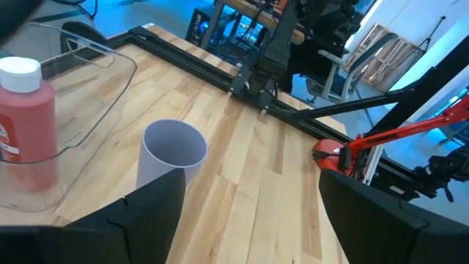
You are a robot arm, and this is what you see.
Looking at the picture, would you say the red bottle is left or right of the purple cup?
left
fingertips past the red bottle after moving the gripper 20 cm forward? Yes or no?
Yes
